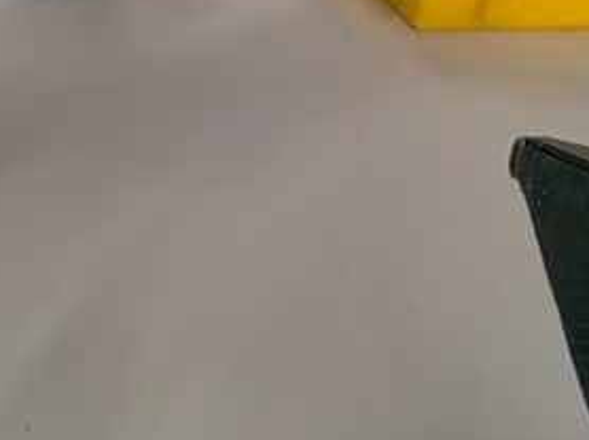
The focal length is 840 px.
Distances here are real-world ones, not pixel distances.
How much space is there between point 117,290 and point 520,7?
281mm

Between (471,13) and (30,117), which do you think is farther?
(471,13)

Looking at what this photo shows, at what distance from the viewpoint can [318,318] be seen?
9.44 inches

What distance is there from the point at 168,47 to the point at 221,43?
0.026 metres

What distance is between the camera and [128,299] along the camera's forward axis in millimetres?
233

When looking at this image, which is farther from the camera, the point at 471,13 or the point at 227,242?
the point at 471,13

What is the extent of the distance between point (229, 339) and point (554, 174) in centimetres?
14.2

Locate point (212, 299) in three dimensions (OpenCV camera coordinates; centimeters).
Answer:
(-2.3, 2.2, 23.9)

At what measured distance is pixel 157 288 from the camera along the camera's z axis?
9.38 inches

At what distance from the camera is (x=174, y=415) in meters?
0.206

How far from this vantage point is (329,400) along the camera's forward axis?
21.6 centimetres

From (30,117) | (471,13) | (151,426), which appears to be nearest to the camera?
(151,426)

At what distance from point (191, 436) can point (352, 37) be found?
24.9 centimetres

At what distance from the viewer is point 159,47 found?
0.358m

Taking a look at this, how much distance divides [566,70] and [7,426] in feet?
1.021

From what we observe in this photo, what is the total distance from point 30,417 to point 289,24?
0.841ft

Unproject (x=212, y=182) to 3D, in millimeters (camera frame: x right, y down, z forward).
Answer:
(-28, -13, 284)

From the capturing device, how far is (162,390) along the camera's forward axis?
0.692ft

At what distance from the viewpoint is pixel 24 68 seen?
1.068 ft

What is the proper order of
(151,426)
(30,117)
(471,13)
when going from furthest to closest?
(471,13) > (30,117) > (151,426)

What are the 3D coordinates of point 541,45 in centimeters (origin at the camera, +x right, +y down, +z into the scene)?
(12.2, -8.8, 42.6)

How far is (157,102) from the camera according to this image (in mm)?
321
